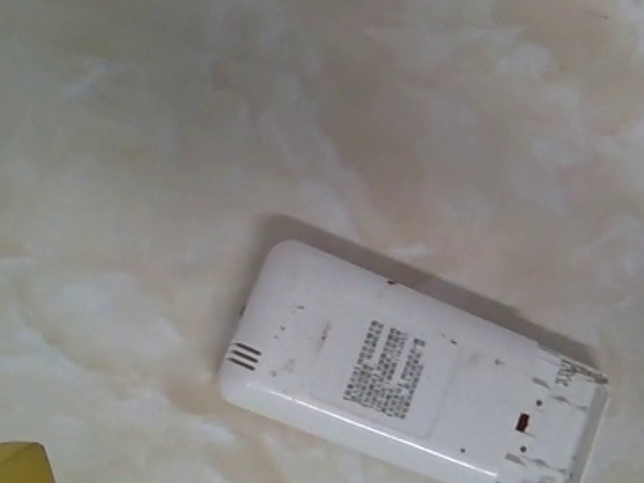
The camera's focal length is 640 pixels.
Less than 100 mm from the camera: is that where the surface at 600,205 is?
no
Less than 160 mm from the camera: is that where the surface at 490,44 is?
no
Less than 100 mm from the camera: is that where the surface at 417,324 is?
no
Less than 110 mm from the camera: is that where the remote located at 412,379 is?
no
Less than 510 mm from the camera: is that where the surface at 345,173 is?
yes
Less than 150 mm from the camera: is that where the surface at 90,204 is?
no
